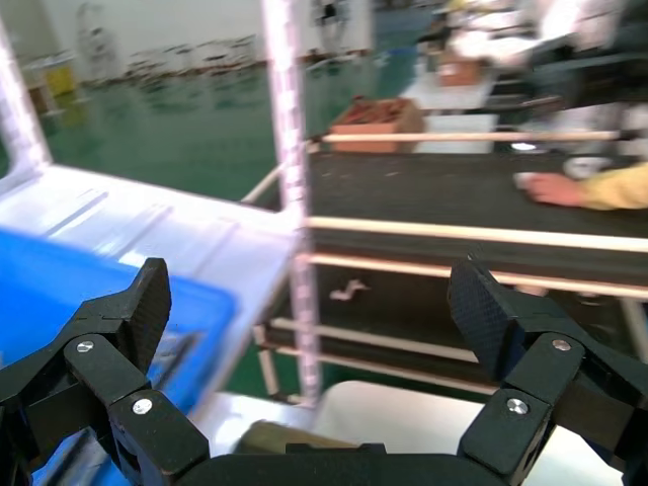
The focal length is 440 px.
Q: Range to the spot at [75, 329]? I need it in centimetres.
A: 10.8
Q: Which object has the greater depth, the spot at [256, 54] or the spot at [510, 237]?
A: spot at [256, 54]
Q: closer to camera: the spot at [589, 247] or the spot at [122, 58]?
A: spot at [589, 247]
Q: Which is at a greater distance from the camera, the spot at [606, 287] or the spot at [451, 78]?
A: spot at [451, 78]
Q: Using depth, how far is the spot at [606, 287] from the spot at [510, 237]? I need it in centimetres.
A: 19.9
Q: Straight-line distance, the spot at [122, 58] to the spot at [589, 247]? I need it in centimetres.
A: 699.0
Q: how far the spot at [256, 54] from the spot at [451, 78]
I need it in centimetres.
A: 396.6
